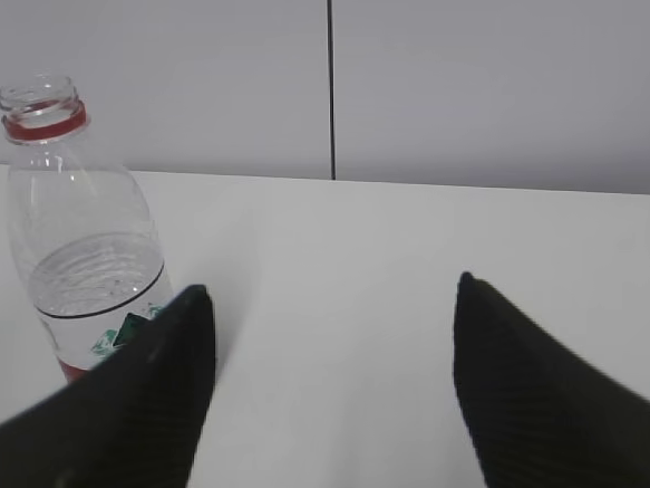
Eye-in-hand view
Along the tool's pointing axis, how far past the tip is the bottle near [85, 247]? approximately 11.6 cm
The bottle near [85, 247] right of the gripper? no
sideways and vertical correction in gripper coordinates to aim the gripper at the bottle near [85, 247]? left 10.8 cm and down 4.6 cm
